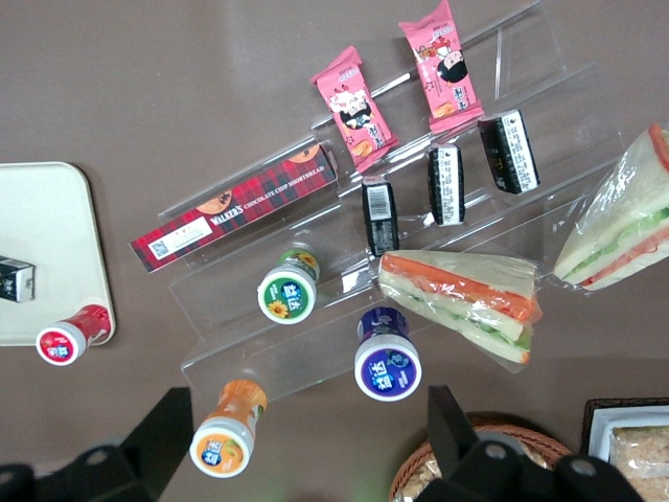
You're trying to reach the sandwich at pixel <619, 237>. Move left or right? Relative to my fingers, the sandwich at pixel <619, 237> is on my right.
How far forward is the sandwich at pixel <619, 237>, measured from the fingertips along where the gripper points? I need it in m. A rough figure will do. The fingertips would come level with the sandwich at pixel <619, 237> after a forward move of 0.17 meters.
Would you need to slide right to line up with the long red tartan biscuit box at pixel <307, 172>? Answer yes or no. No.
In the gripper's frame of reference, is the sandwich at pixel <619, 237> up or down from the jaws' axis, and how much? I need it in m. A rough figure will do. The up/down move of the end effector in its own frame that lines it up with the sandwich at pixel <619, 237> is 0.04 meters up.
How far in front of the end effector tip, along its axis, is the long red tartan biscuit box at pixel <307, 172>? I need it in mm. The forward distance from the fingertips along the gripper's pointing direction to the long red tartan biscuit box at pixel <307, 172> is 272 millimeters.
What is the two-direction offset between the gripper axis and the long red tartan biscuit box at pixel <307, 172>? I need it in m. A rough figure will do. Aligning the claw with the long red tartan biscuit box at pixel <307, 172> in gripper coordinates takes 0.02 meters to the left and 0.10 meters up.
